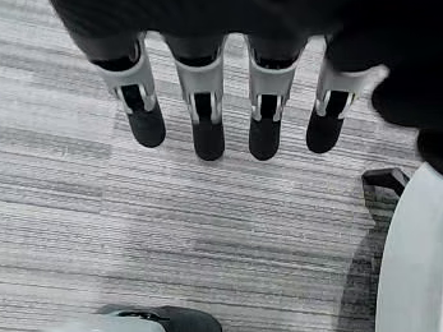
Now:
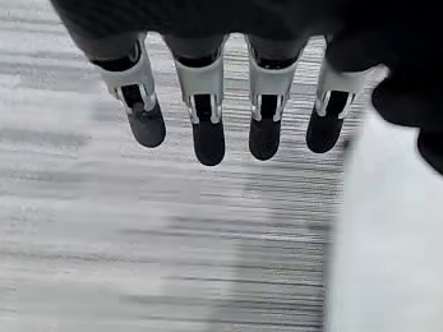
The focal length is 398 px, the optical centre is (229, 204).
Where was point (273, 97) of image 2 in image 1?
on the gripper
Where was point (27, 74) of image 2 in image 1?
[42, 72]
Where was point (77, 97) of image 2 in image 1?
[97, 103]
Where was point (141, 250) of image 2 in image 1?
[163, 267]
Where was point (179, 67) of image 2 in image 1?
on the gripper
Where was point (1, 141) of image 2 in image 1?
[13, 143]
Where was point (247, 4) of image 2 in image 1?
on the gripper
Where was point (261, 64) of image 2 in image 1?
on the gripper
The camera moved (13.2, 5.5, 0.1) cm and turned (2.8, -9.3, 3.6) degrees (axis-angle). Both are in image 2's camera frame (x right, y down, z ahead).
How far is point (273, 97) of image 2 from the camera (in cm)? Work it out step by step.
Same point in image 1: it moves with the camera, so can't triangulate
Depth ≈ 15.1 cm
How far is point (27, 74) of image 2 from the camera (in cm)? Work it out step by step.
Same point in image 1: (42, 72)
Lens distortion: small
With the camera's turn undone = (42, 72) rotated by (-2.8, 9.3, -3.6) degrees = (111, 110)
Parallax in x = 111 - 27 = 84 px
Pixels from centre = 111 - 229 = -118 px
Depth = (focal length · move right - pixels from centre · move ahead) / parallax = (398 · 13.2 - (-118) · 0.1) / 84 = (5253.6 - (-11.8)) / 84 = 5265.4 / 84 = 62.7 cm
